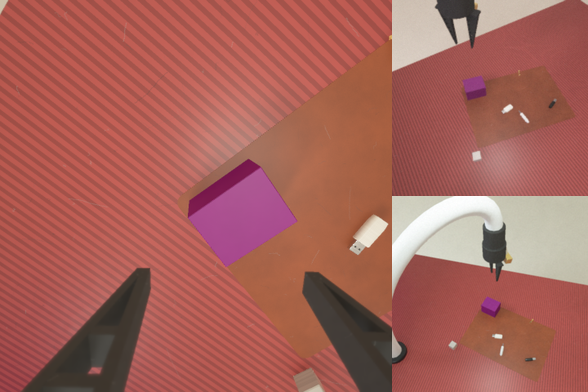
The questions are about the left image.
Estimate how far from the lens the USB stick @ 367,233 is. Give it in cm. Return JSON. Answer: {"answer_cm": 27.6}
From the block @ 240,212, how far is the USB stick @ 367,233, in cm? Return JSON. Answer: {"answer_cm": 14.6}
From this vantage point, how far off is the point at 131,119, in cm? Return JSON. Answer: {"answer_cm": 26.0}
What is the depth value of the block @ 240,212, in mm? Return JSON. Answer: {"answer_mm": 225}
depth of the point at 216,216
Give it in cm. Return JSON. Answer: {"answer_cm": 22.6}
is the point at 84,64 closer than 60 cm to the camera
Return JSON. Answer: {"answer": true}
